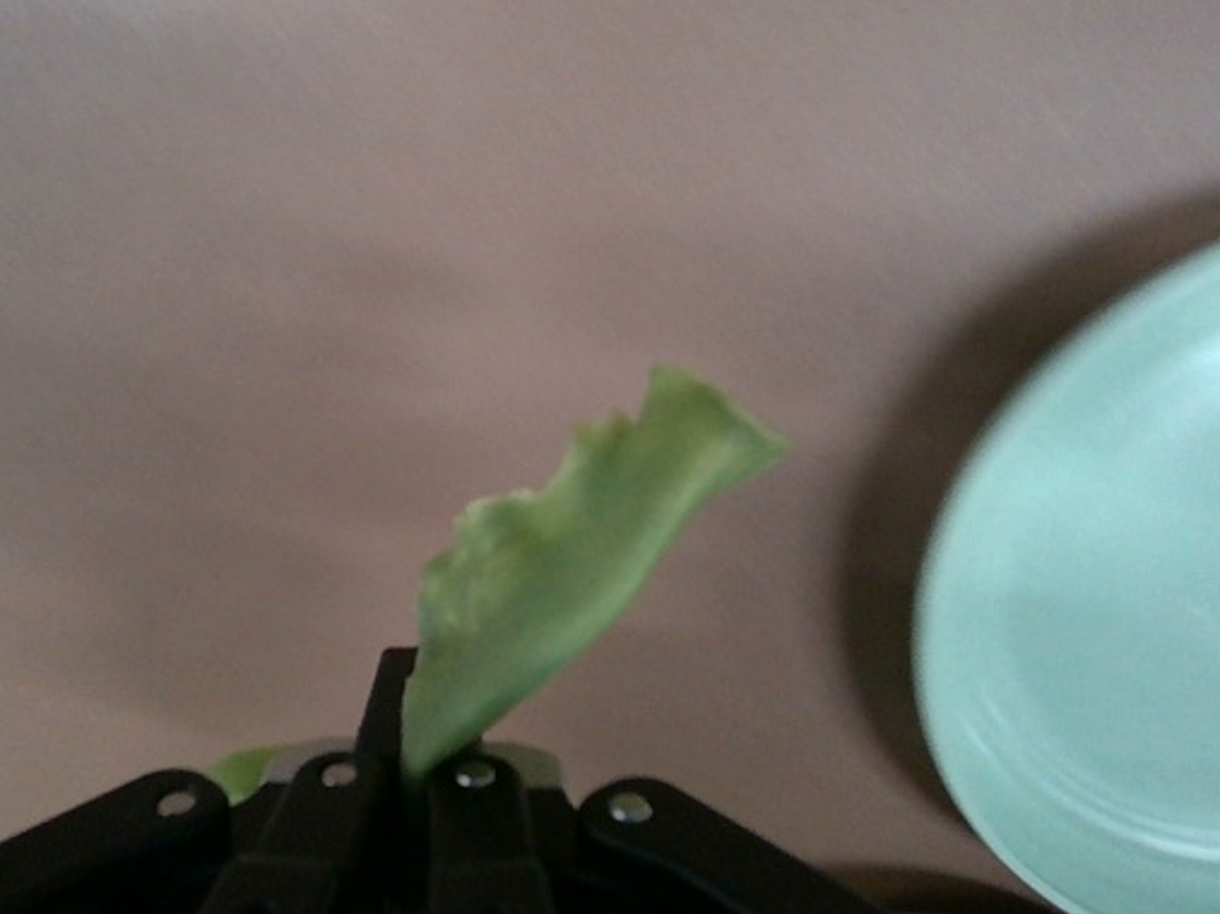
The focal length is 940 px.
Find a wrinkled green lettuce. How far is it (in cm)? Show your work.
Position in the image: (542, 568)
Endpoints: (404, 700), (716, 389)
Size in pixels = √((716 − 404)² + (700 − 389)²) = 441 px
Actual size ≈ 6.4 cm
Distance from the camera = focal length × actual size ÷ size in pixels = 940 × 6.4 ÷ 441 = 13.6 cm
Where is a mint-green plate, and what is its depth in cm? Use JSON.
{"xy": [1084, 616], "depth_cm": 23.2}
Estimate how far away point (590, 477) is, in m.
0.133
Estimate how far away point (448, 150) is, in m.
0.225
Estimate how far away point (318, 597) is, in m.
0.260
